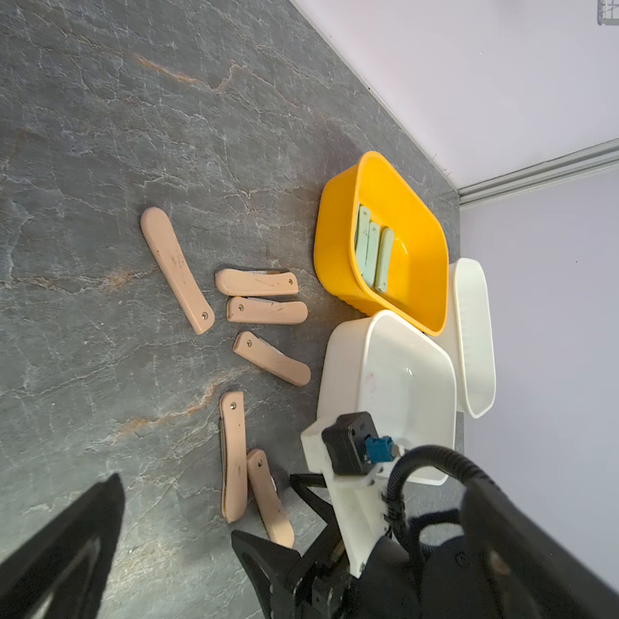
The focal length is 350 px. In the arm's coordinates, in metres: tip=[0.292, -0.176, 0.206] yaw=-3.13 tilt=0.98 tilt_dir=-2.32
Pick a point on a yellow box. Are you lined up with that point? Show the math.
Yellow box: pixel (371, 185)
Spot straight below the gripper: (72, 427)
Gap right in the picture ≈ 0.305 m
Gap up in the picture ≈ 0.250 m
Picture right, in the arm's axes = (cos(yaw), sin(yaw)) = (cos(-3.13), sin(-3.13)) = (-1.000, -0.012)
Picture up, in the arm's axes = (-sin(yaw), cos(yaw)) = (0.012, -1.000)
Move = gap right × picture right + gap up × picture up = 0.305 × (-1.000, -0.012) + 0.250 × (0.012, -1.000) = (-0.302, -0.254) m
Goal = tip + move = (0.292, -0.176) + (-0.302, -0.254) = (-0.010, -0.430) m
Length of the move = √((-0.302)² + (-0.254)²) = 0.395 m
Lined up (within 0.02 m)? 0.395 ≥ 0.02, so no
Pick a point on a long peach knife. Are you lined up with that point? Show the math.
Long peach knife: pixel (155, 222)
Spot straight below the gripper: (72, 427)
Gap right in the picture ≈ 0.040 m
Gap up in the picture ≈ 0.139 m
Picture right, in the arm's axes = (cos(yaw), sin(yaw)) = (cos(-3.13), sin(-3.13)) = (-1.000, -0.012)
Picture up, in the arm's axes = (-sin(yaw), cos(yaw)) = (0.012, -1.000)
Move = gap right × picture right + gap up × picture up = 0.040 × (-1.000, -0.012) + 0.139 × (0.012, -1.000) = (-0.038, -0.139) m
Goal = tip + move = (0.292, -0.176) + (-0.038, -0.139) = (0.254, -0.315) m
Length of the move = √((-0.038)² + (-0.139)²) = 0.144 m
Lined up (within 0.02 m)? 0.144 ≥ 0.02, so no
